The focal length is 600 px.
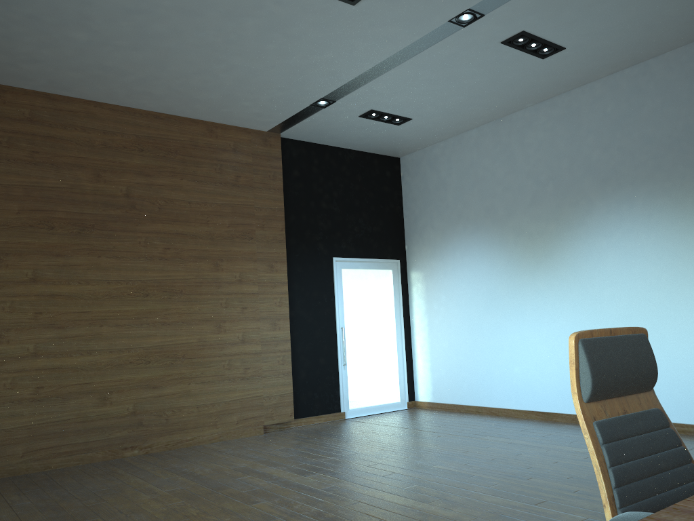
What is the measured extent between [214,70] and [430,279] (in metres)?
4.19

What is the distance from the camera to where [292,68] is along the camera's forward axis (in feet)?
19.0

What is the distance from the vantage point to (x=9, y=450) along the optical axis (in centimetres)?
555

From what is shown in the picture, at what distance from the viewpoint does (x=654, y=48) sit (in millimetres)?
5796

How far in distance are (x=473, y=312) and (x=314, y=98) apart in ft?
11.1

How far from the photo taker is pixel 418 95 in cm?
664

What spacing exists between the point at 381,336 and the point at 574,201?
126 inches

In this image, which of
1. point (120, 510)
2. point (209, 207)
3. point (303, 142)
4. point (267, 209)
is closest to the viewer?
point (120, 510)

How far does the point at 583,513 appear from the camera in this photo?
141 inches

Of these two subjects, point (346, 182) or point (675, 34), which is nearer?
point (675, 34)

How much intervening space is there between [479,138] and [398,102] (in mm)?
1499

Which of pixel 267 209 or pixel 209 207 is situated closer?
pixel 209 207

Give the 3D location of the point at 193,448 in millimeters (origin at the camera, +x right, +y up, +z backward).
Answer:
(-1643, -1716, -6427)

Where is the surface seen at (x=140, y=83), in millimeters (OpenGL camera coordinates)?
(-2040, 2026, -5934)

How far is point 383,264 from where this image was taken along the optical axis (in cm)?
864

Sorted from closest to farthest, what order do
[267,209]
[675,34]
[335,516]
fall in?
1. [335,516]
2. [675,34]
3. [267,209]

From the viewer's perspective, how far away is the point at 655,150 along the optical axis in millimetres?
5993

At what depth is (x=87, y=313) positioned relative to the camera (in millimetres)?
6074

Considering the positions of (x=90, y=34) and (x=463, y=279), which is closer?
(x=90, y=34)

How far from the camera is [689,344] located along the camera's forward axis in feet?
18.8

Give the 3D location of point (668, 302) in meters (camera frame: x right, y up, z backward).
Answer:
(3.16, -0.14, -5.89)

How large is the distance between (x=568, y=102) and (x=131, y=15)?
4665 mm

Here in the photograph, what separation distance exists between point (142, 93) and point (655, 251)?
5.44m
